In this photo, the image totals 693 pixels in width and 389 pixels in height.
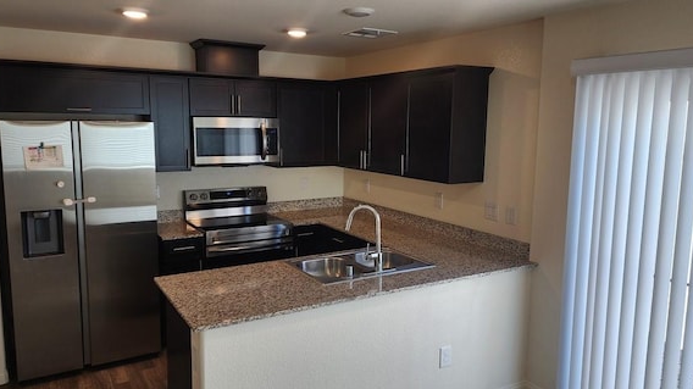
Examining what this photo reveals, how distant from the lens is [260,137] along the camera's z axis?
14.2 ft

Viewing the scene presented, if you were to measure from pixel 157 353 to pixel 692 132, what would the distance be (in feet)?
11.7

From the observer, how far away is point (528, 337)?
323 cm

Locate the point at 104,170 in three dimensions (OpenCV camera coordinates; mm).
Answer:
(-1578, -159, 3456)

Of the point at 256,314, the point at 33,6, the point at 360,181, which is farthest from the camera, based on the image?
the point at 360,181

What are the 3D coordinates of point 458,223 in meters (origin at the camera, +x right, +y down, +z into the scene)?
(0.80, 0.21, 3.76)

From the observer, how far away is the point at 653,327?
2472 millimetres

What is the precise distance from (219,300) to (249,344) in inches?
10.1

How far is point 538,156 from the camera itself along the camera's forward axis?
10.1ft

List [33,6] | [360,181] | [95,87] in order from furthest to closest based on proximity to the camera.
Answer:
[360,181] → [95,87] → [33,6]

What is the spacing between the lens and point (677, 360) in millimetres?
2384

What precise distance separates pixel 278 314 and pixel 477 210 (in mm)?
1784

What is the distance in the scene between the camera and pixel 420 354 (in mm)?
2835

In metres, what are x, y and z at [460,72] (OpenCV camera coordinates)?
(0.71, -0.76, 3.26)

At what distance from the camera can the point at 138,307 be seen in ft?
12.2

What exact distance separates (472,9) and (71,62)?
2.80 metres

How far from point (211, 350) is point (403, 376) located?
1.08 m

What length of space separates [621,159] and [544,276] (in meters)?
0.85

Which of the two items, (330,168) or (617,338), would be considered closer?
(617,338)

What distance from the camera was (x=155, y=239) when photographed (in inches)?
145

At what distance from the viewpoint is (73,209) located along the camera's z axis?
3.41 meters

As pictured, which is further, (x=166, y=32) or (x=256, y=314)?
(x=166, y=32)

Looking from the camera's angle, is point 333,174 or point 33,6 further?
point 333,174
